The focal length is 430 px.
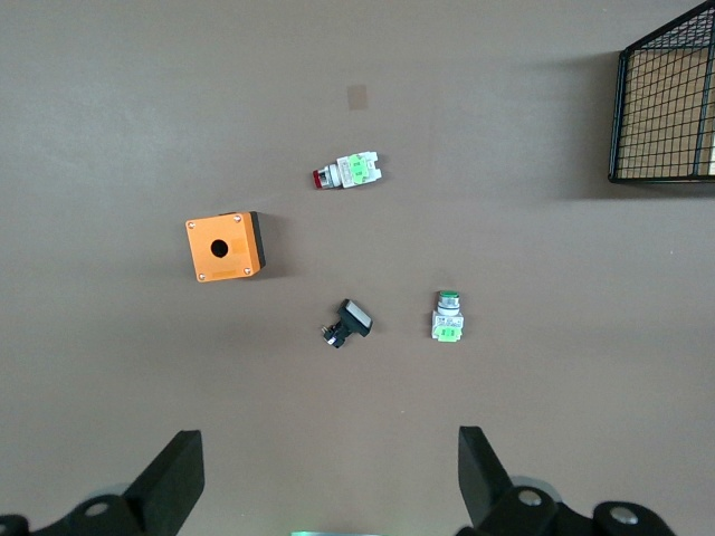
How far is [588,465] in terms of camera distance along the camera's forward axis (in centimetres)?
63.0

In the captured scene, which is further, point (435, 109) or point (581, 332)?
point (581, 332)

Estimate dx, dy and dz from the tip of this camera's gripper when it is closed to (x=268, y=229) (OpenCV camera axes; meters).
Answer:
(-0.113, -0.120, 0.414)

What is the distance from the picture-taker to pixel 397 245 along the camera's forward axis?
577 mm

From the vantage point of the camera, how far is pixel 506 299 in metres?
0.586

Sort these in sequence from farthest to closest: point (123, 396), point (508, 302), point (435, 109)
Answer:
point (123, 396) → point (508, 302) → point (435, 109)

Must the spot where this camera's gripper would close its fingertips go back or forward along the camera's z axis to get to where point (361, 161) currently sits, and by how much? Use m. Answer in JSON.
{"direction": "forward", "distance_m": 0.367}

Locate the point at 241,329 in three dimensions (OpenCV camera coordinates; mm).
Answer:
(-167, 80, 609)

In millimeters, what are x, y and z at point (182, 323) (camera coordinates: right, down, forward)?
(-252, 71, 610)

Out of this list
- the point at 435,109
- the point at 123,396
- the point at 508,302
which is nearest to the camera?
the point at 435,109

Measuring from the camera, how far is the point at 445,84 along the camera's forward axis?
534 millimetres

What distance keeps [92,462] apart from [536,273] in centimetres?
71.6

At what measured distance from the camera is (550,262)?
0.573m

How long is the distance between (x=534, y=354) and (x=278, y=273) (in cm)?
37.1

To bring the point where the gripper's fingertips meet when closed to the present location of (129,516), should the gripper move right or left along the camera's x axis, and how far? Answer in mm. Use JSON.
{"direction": "left", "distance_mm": 44}

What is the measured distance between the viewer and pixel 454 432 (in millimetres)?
628

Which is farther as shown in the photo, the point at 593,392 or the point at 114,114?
the point at 593,392

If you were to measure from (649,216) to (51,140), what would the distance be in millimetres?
788

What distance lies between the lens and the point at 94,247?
0.592 m

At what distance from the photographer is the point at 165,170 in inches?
22.36

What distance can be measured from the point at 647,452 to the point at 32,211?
93.1 centimetres

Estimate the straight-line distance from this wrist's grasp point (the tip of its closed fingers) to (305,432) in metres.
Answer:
0.509

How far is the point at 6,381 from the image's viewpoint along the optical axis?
2.092ft

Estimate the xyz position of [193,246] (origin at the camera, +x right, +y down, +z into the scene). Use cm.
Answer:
(-20.3, -3.2, 52.5)

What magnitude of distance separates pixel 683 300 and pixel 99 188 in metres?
0.797

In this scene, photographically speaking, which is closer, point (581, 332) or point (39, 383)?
point (581, 332)

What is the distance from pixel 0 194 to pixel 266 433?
49.3cm
